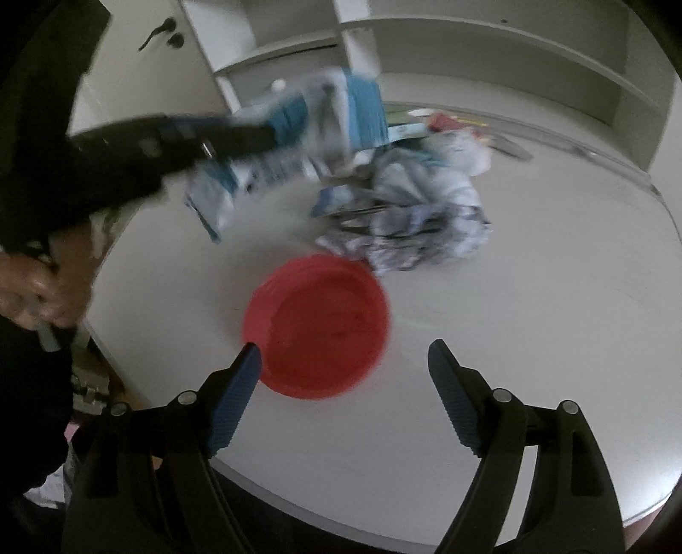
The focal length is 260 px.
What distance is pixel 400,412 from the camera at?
123 millimetres
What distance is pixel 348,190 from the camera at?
183 millimetres
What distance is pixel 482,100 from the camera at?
271 millimetres
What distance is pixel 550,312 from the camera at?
128 millimetres
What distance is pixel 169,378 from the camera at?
157 millimetres
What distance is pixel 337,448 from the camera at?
119 millimetres
